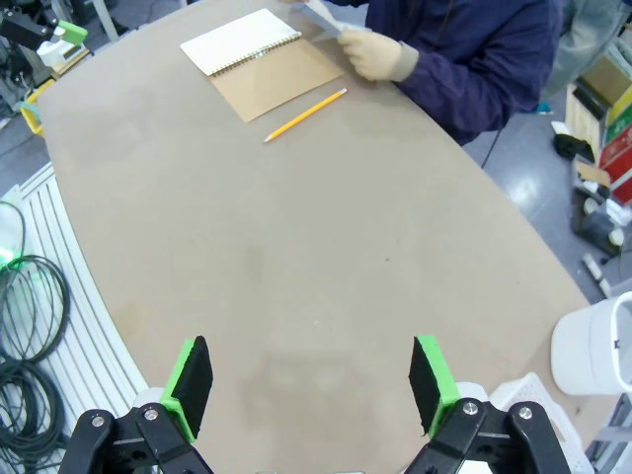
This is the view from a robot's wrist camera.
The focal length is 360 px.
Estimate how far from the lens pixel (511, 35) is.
0.468 m
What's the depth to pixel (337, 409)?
0.413 m
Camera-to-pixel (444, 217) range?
0.510 m
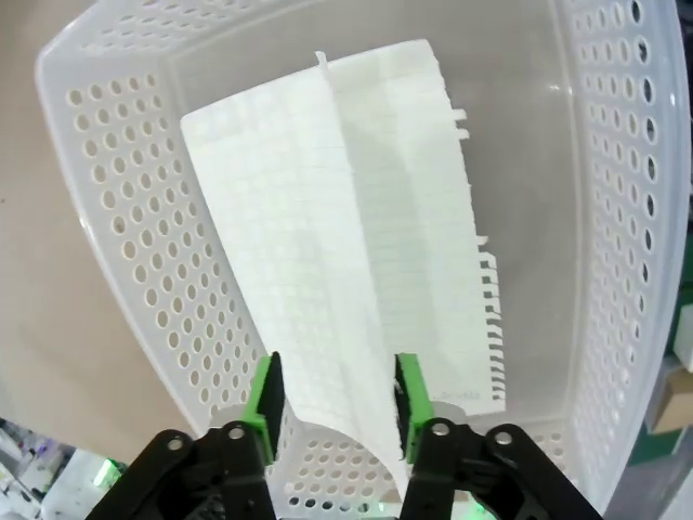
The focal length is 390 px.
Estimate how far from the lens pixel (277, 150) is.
0.178 m
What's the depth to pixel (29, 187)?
0.238 m
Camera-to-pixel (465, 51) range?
0.140 m
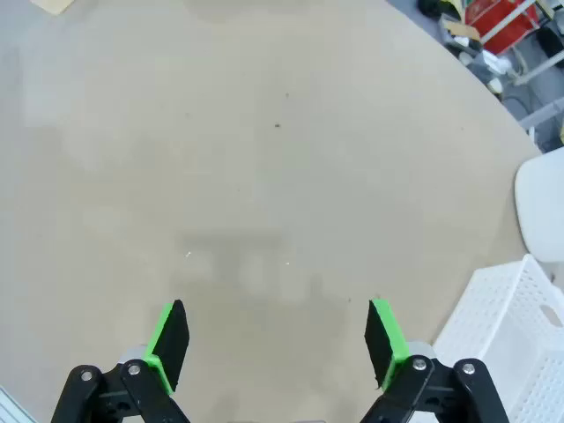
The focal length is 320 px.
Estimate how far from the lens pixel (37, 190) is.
0.220 m
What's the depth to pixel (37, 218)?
0.218 m
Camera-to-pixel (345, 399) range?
0.246 m
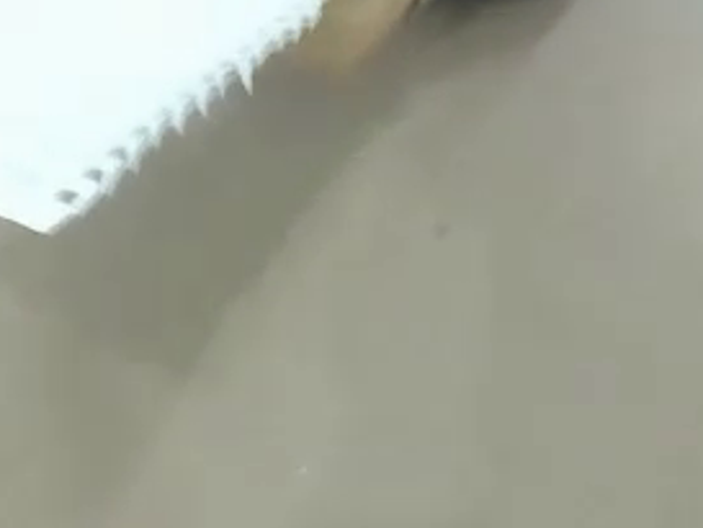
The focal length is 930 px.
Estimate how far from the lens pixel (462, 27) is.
0.477 m
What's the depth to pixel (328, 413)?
0.408 m
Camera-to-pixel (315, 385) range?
0.413 m
